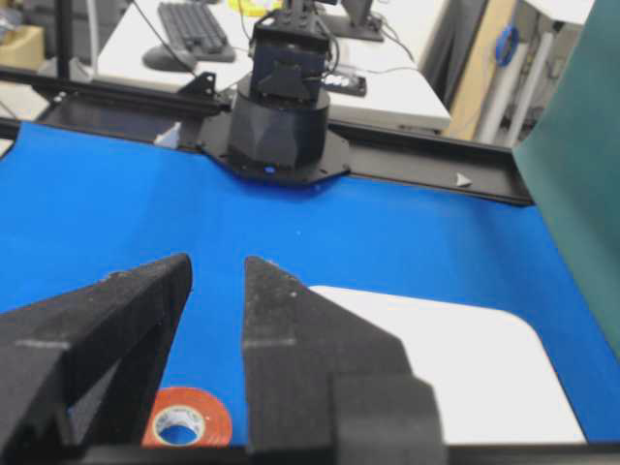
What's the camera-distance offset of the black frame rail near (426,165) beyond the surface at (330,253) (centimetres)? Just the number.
23.1
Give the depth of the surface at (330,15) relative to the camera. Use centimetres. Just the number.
167.8
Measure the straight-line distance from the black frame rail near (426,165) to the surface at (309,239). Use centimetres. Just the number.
29.5
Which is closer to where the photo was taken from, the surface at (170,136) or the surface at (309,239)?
surface at (309,239)
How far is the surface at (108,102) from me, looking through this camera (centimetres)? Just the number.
91.4
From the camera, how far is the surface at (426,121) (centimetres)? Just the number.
124.0
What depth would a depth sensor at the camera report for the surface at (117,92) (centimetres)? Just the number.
91.7
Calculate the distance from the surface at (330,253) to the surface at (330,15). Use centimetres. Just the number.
117.8
